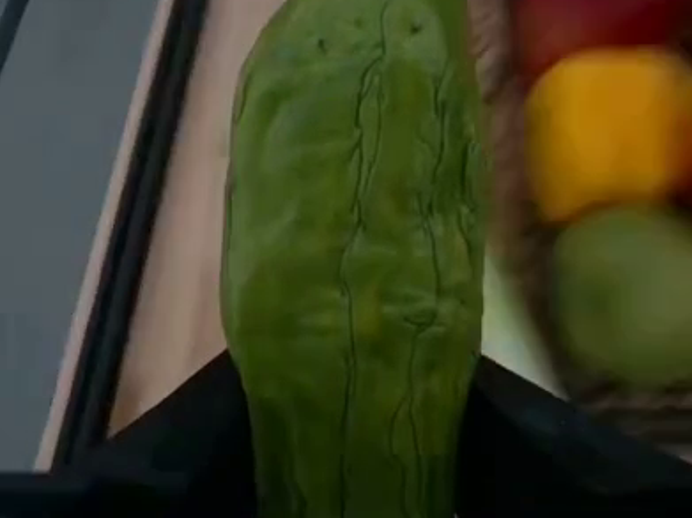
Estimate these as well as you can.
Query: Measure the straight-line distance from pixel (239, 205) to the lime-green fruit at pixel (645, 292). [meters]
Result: Around 0.209 meters, point to point.
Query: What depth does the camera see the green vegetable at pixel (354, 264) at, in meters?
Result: It's 0.073 meters away.
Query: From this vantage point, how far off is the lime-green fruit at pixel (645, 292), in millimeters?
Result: Somewhere near 237 millimeters.
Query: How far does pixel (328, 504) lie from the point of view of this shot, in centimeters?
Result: I'd estimate 7.7 centimeters.
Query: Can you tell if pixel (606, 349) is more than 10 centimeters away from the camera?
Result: yep
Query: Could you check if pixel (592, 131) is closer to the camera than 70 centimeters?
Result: yep
